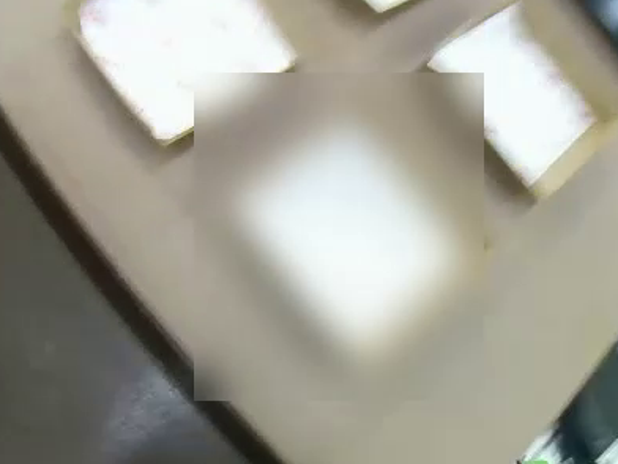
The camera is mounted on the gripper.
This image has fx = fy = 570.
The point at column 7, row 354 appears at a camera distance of 33 cm.
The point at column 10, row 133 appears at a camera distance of 36 cm.
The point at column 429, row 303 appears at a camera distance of 41 cm.
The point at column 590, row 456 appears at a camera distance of 55 cm.
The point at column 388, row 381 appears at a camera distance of 39 cm.
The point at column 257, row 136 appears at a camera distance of 41 cm.
